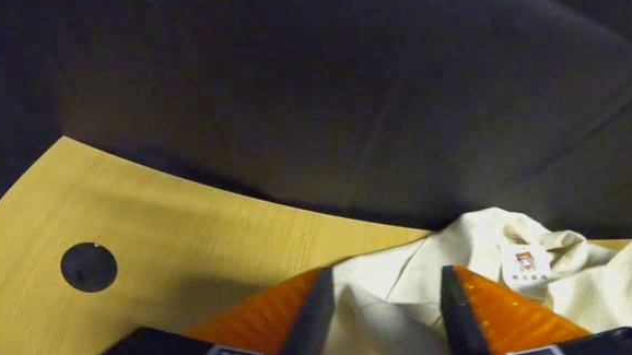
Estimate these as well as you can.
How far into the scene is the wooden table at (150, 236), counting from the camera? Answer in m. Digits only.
0.286

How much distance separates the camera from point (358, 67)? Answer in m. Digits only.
0.169

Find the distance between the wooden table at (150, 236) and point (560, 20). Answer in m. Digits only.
0.343

